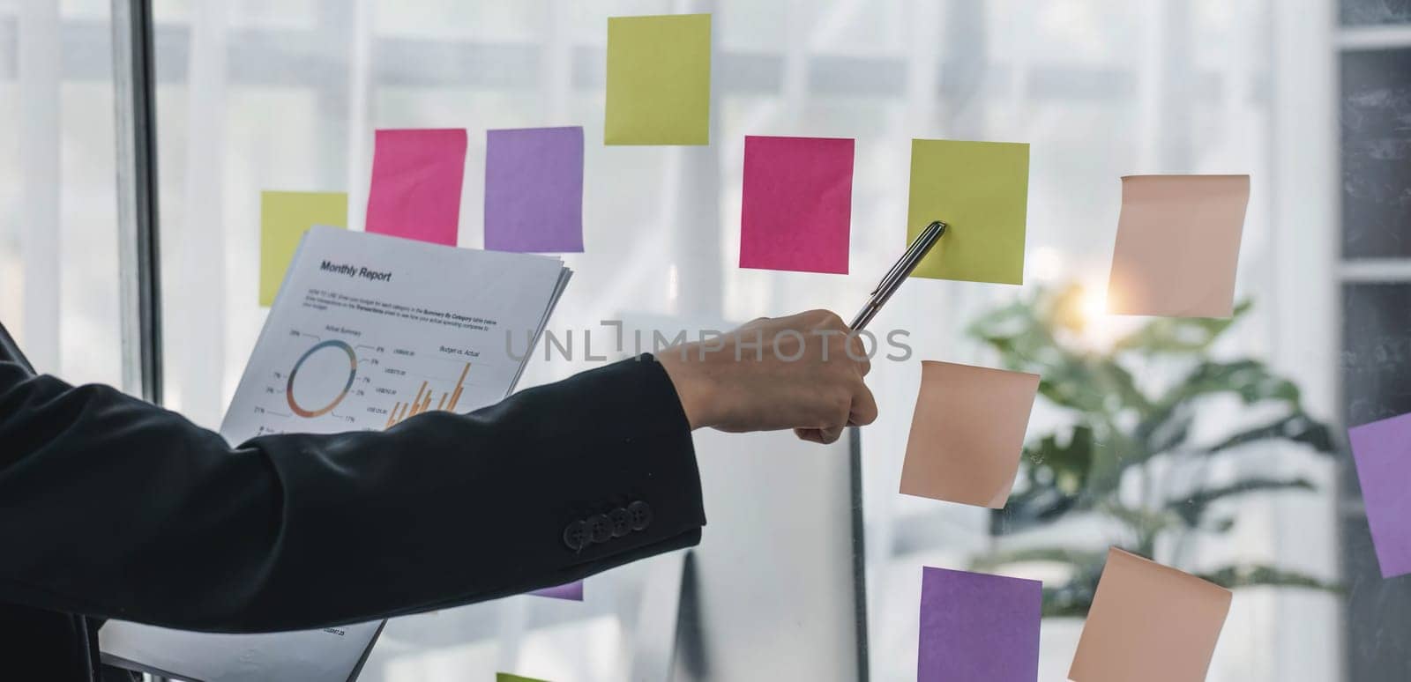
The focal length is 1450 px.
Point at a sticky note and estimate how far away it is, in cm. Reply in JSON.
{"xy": [1177, 246], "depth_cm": 75.4}
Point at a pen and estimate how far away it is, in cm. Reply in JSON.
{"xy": [899, 274], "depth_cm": 78.8}
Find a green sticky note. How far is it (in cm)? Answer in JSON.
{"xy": [971, 209], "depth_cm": 79.1}
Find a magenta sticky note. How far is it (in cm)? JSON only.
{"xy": [796, 203], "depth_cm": 83.6}
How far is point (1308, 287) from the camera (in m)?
0.75
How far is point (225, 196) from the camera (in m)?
1.00
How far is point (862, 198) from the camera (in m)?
0.82
